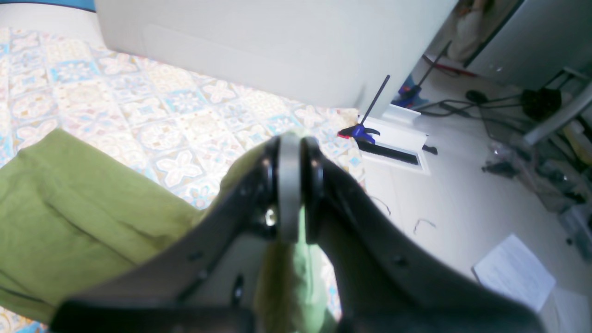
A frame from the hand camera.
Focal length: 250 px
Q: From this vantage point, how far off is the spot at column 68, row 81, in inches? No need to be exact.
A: about 21 in
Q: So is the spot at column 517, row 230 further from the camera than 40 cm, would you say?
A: yes
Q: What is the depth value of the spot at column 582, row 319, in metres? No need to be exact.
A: about 0.52 m
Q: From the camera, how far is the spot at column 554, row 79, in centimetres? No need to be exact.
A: about 76 cm
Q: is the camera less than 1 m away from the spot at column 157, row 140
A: yes
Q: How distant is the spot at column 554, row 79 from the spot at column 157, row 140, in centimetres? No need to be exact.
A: about 112 cm
